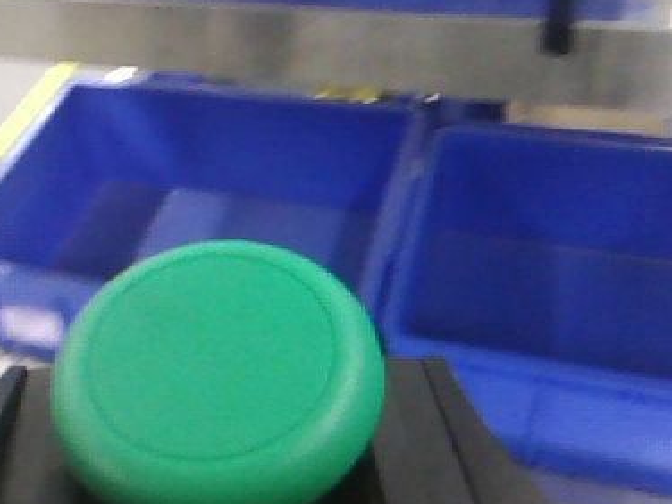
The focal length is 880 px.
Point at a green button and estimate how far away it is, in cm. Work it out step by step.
Position in the image: (218, 397)
Edge pixels: (68, 454), (368, 321)
Size in the image = sqrt((368 - 68)**2 + (454 - 321)**2) = 328 px
True size ~ 3.7 cm
Distance from the camera = focal length * true size / size in the image = 880 * 3.7 / 328 = 9.9 cm
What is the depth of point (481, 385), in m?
0.75
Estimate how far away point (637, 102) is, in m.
0.52
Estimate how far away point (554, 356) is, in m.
0.92
